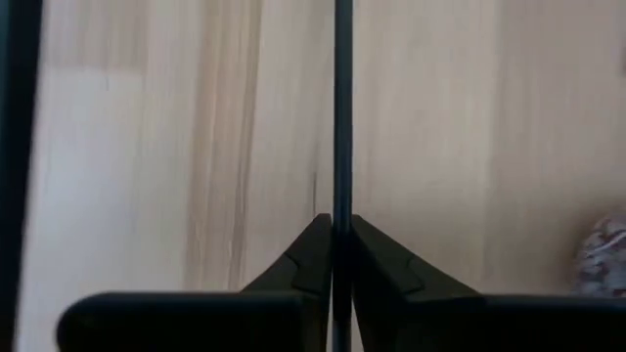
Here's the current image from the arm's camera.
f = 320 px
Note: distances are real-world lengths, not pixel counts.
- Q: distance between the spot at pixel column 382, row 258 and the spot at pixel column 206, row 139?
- Approximately 3.4 inches.
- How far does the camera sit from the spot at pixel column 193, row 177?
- 5.0 inches from the camera.
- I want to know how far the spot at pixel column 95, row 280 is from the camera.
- Around 5.0 inches.
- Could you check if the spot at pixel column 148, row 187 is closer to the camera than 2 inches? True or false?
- False.
